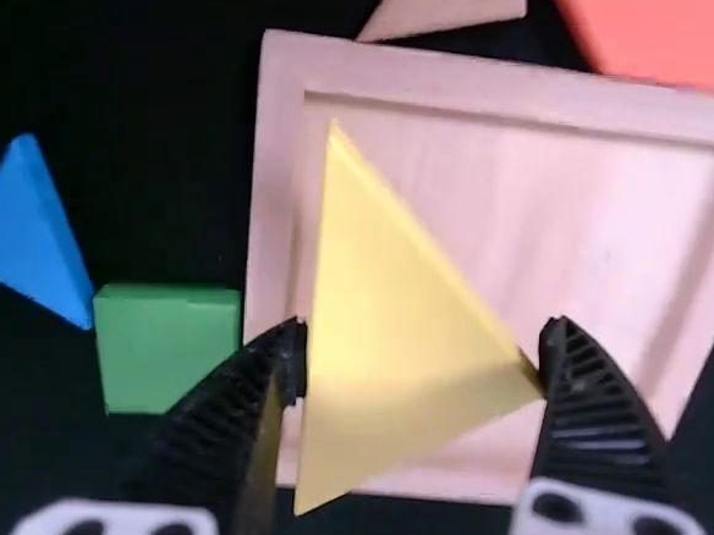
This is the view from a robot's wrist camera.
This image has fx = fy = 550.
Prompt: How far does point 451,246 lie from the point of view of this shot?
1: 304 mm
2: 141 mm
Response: 2

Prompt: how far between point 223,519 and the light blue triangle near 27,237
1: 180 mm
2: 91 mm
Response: 2

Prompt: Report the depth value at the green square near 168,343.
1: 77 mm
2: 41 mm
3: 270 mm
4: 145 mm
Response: 4

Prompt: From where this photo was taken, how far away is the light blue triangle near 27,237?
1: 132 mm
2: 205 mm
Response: 1

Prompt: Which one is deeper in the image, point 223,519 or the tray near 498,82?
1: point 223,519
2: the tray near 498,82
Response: 2

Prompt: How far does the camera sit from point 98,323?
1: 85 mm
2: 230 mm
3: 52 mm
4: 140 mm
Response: 4

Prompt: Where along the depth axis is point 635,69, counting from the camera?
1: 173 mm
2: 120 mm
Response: 2

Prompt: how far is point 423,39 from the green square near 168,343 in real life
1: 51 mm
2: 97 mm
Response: 2

